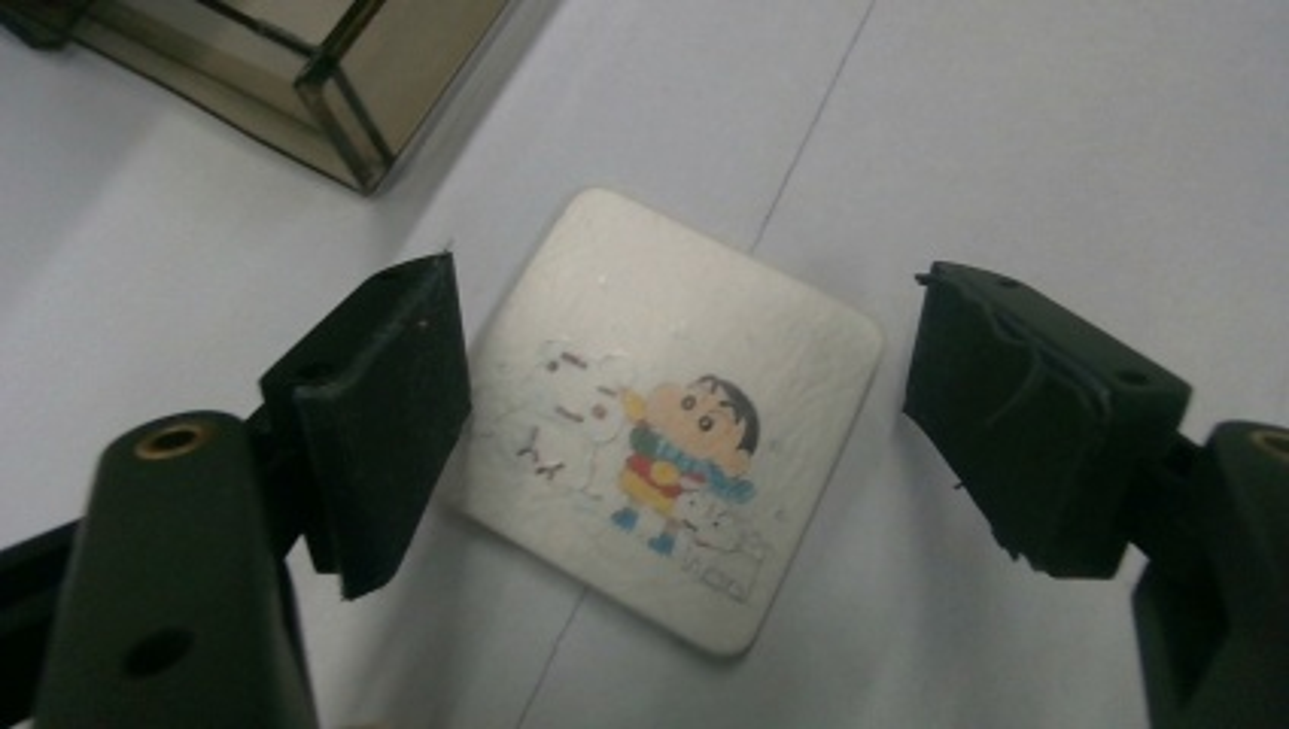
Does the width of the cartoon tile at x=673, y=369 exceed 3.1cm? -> yes
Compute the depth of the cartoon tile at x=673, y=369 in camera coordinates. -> 10.7cm
